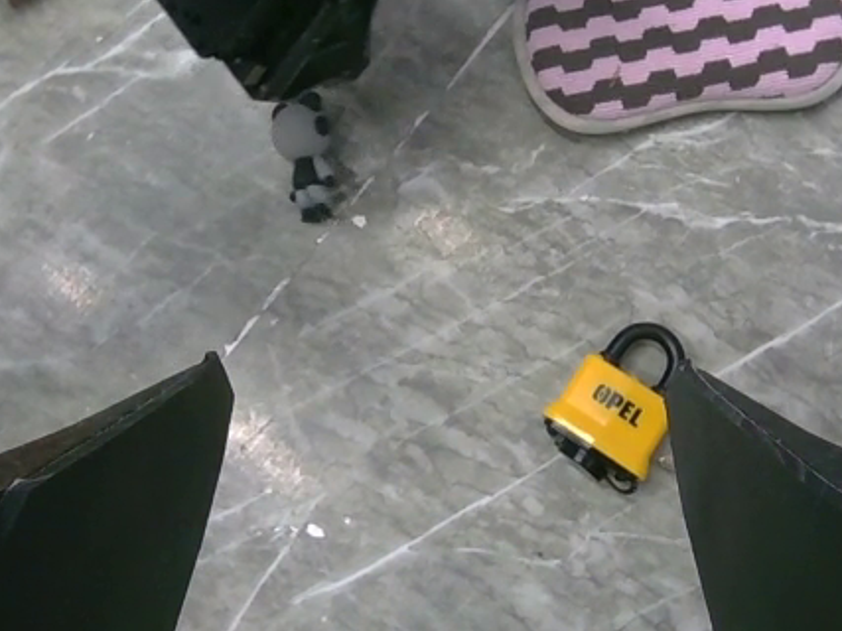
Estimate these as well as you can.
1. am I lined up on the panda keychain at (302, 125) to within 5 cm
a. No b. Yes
a.
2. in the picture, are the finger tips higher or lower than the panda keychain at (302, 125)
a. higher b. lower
b.
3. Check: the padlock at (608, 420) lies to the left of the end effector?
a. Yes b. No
b.
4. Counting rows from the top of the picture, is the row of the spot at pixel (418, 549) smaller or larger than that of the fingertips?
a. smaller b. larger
b.
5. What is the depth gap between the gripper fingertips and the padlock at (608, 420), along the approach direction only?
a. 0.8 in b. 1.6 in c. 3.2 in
c.
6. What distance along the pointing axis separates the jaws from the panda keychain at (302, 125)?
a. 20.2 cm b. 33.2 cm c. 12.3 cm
a.
